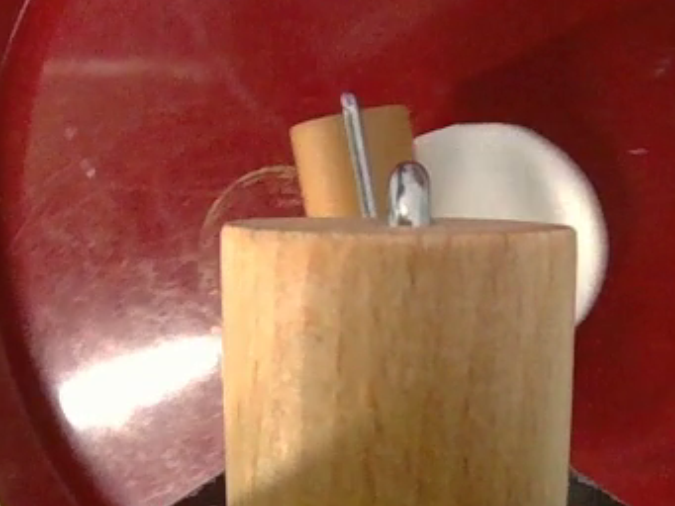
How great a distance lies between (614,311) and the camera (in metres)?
0.22

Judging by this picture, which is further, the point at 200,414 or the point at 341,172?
the point at 200,414

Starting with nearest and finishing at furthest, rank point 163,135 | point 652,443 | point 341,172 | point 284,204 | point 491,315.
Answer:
1. point 491,315
2. point 341,172
3. point 652,443
4. point 284,204
5. point 163,135

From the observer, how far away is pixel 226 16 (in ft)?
0.91

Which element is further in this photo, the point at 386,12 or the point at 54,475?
the point at 54,475

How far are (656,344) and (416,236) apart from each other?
16.7cm

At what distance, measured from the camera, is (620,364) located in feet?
0.73

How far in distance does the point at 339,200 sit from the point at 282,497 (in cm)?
12.3

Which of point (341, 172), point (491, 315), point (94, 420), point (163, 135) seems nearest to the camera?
point (491, 315)

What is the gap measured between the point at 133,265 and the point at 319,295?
245mm

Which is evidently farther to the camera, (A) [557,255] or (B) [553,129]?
(B) [553,129]

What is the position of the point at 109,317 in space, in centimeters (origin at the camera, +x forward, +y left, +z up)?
(31.7, 8.2, -2.4)

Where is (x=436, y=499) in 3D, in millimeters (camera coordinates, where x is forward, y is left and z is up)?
(72, -9, -21)

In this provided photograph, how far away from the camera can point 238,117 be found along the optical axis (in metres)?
0.28

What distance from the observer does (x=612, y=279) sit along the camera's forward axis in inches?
8.79

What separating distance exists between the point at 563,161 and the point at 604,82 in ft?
0.07

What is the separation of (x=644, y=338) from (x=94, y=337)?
7.86 inches

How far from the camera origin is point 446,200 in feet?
0.75

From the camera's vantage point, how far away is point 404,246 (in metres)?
0.07

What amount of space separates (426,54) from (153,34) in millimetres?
99

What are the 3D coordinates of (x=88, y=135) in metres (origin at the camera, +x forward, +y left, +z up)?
(0.311, 0.087, 0.041)

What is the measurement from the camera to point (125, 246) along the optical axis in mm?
308

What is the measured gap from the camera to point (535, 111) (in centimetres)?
23.0
